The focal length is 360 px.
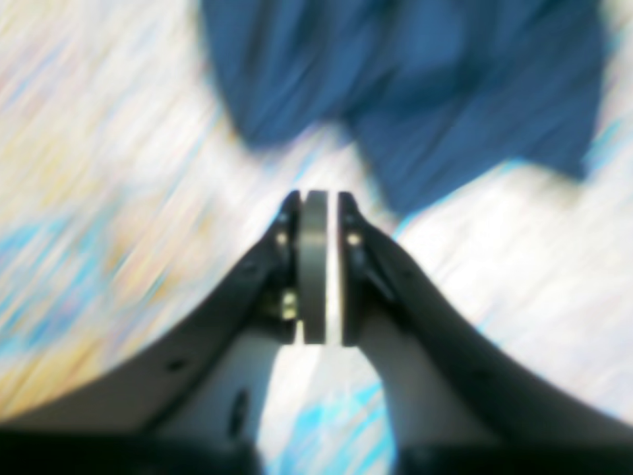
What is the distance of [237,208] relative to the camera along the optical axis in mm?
253

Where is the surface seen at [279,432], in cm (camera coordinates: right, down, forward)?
(-2.1, 11.4, 21.1)

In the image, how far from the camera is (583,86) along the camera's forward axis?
0.935 ft

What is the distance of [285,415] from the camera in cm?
21.4

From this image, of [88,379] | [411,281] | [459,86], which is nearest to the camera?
[411,281]

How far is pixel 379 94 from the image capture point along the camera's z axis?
0.894 ft

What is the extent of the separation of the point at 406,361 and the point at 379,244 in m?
0.03

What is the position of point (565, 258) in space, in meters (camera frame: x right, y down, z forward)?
(0.172, 0.014, 0.245)

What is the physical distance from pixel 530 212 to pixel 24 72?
1.331 ft

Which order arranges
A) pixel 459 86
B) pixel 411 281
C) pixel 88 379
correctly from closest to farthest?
pixel 411 281
pixel 88 379
pixel 459 86

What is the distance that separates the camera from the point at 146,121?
27.7 cm

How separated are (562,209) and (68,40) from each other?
41.1 cm

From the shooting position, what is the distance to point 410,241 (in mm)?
249

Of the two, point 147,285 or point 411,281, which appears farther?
point 147,285

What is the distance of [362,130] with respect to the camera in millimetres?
272

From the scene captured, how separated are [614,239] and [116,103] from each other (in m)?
0.38

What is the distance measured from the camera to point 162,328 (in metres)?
0.23

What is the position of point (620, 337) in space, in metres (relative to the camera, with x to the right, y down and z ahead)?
(0.198, 0.065, 0.229)

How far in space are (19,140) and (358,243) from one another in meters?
0.30

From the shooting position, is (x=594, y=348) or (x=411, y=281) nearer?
(x=411, y=281)

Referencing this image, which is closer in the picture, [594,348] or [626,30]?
[594,348]

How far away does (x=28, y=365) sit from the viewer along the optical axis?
223 millimetres

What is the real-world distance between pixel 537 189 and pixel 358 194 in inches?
5.21
